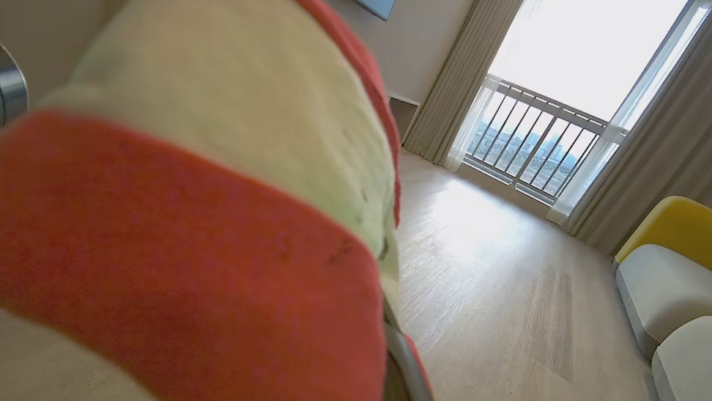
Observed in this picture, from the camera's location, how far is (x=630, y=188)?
9.570 ft

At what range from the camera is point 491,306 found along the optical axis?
1344 mm

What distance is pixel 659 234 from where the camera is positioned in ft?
7.361

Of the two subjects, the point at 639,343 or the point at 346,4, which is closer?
the point at 639,343

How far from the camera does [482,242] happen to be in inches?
77.80

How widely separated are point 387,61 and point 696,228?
2.123 m

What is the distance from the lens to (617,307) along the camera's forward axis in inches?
74.60

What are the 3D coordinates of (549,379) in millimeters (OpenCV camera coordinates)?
(565, 526, 1080)

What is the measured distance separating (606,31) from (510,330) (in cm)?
295.4

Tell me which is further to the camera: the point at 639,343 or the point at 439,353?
the point at 639,343

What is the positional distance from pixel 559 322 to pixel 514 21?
2646mm

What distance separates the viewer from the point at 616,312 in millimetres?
1805

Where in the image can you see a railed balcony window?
[566,59]

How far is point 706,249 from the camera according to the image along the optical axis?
208.7 cm

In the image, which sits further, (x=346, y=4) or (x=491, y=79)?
(x=491, y=79)

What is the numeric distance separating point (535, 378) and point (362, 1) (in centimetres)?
192.3

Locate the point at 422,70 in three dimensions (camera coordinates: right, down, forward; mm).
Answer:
(560, -1108, 3175)

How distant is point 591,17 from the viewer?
3.085 metres
